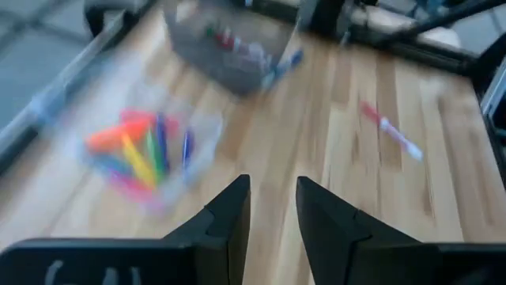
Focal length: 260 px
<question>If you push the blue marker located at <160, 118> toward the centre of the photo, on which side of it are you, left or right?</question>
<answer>Left</answer>
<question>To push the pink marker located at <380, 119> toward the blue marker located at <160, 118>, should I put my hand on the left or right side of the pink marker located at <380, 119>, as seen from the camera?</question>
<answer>Right</answer>
